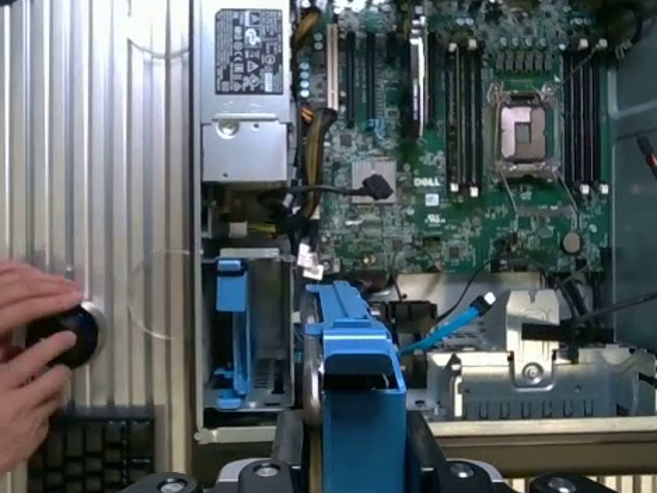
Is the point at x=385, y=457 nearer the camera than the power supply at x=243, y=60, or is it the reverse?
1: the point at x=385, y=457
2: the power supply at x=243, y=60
1
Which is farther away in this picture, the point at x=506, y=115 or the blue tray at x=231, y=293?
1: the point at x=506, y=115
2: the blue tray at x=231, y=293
1
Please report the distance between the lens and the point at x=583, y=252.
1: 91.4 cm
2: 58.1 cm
2
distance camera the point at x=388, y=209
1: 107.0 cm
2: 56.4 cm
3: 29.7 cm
2
